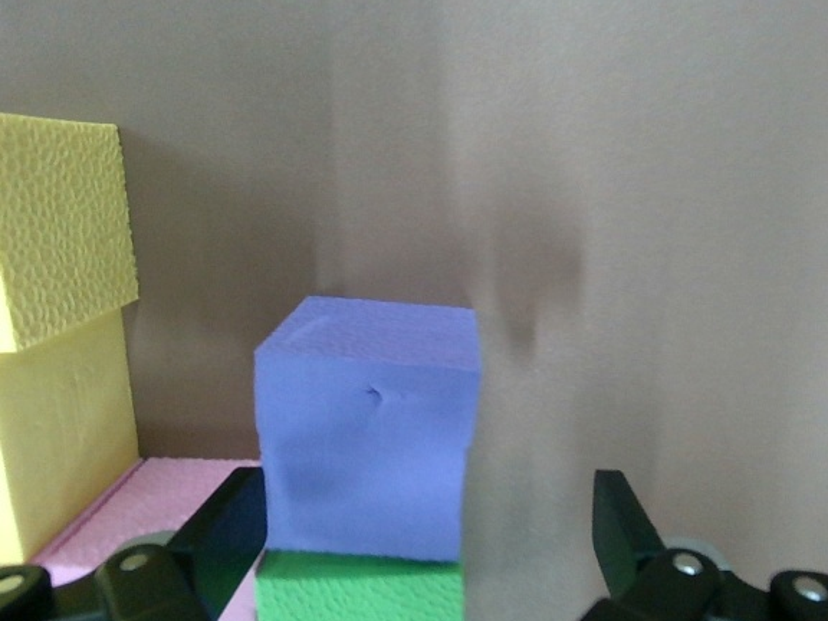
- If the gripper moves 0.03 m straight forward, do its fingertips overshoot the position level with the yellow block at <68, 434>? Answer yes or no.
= yes
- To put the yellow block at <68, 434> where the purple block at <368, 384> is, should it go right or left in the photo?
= right
